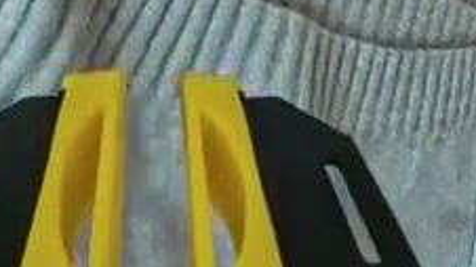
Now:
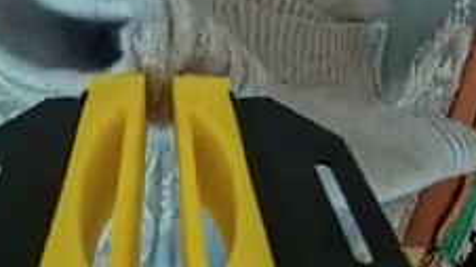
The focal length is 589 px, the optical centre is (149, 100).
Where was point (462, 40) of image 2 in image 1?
out of view
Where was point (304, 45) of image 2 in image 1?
[463, 55]
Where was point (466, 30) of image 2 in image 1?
out of view
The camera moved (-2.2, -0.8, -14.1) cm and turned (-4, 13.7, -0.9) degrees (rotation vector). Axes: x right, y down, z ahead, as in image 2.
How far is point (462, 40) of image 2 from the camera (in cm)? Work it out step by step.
Match in image 1: out of view, so can't triangulate
Depth ≈ 108.5 cm
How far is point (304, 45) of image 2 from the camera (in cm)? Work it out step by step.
Match in image 1: (463, 55)
Lens distortion: too large to triangulate
Depth ≈ 67.5 cm
